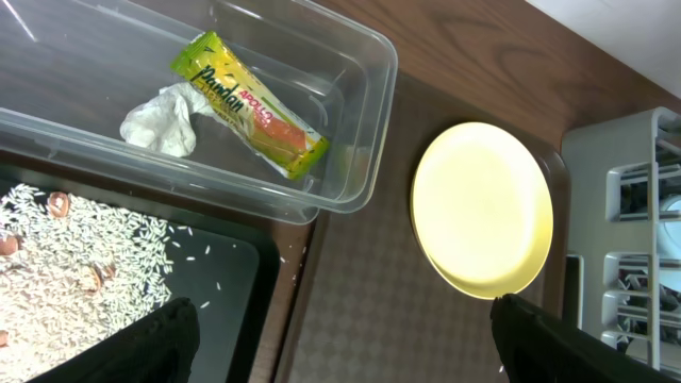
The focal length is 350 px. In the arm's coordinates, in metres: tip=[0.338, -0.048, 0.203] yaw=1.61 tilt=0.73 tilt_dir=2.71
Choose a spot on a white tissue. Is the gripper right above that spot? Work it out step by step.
White tissue: pixel (154, 127)
Going straight down, the gripper lands at: (246, 274)
Gap right in the image ≈ -0.074 m
Gap up in the image ≈ 0.105 m
Image right, in the arm's axes = (cos(yaw), sin(yaw)) = (cos(1.61), sin(1.61)) = (-0.039, 0.999)
Image up, in the arm's axes = (-sin(yaw), cos(yaw)) = (-0.999, -0.039)
Move = gap right × image right + gap up × image up = -0.074 × (-0.039, 0.999) + 0.105 × (-0.999, -0.039) = (-0.102, -0.078) m
Target = tip + move = (0.338, -0.048) + (-0.102, -0.078) = (0.236, -0.126) m
Length of the move = √((-0.102)² + (-0.078)²) = 0.128 m
Lined up (within 0.02 m)? 0.128 ≥ 0.02, so no
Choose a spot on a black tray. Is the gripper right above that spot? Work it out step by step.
Black tray: pixel (239, 265)
Going straight down, the gripper lands at: (246, 274)
Gap right in the image ≈ -0.006 m
Gap up in the image ≈ 0.007 m
Image right, in the arm's axes = (cos(yaw), sin(yaw)) = (cos(1.61), sin(1.61)) = (-0.039, 0.999)
Image up, in the arm's axes = (-sin(yaw), cos(yaw)) = (-0.999, -0.039)
Move = gap right × image right + gap up × image up = -0.006 × (-0.039, 0.999) + 0.007 × (-0.999, -0.039) = (-0.007, -0.006) m
Target = tip + move = (0.338, -0.048) + (-0.007, -0.006) = (0.331, -0.054) m
Length of the move = √((-0.007)² + (-0.006)²) = 0.009 m
Lined up (within 0.02 m)? 0.009 < 0.02, so yes
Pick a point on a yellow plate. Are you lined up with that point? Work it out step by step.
Yellow plate: pixel (481, 197)
Going straight down, the gripper lands at: (246, 274)
Gap right in the image ≈ 0.250 m
Gap up in the image ≈ 0.082 m
Image right, in the arm's axes = (cos(yaw), sin(yaw)) = (cos(1.61), sin(1.61)) = (-0.039, 0.999)
Image up, in the arm's axes = (-sin(yaw), cos(yaw)) = (-0.999, -0.039)
Move = gap right × image right + gap up × image up = 0.250 × (-0.039, 0.999) + 0.082 × (-0.999, -0.039) = (-0.092, 0.247) m
Target = tip + move = (0.338, -0.048) + (-0.092, 0.247) = (0.246, 0.199) m
Length of the move = √((-0.092)² + 0.247²) = 0.264 m
Lined up (within 0.02 m)? 0.264 ≥ 0.02, so no
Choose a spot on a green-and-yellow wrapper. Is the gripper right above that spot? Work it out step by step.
Green-and-yellow wrapper: pixel (272, 131)
Going straight down, the gripper lands at: (246, 274)
Gap right in the image ≈ 0.013 m
Gap up in the image ≈ 0.121 m
Image right, in the arm's axes = (cos(yaw), sin(yaw)) = (cos(1.61), sin(1.61)) = (-0.039, 0.999)
Image up, in the arm's axes = (-sin(yaw), cos(yaw)) = (-0.999, -0.039)
Move = gap right × image right + gap up × image up = 0.013 × (-0.039, 0.999) + 0.121 × (-0.999, -0.039) = (-0.121, 0.008) m
Target = tip + move = (0.338, -0.048) + (-0.121, 0.008) = (0.217, -0.040) m
Length of the move = √((-0.121)² + 0.008²) = 0.121 m
Lined up (within 0.02 m)? 0.121 ≥ 0.02, so no
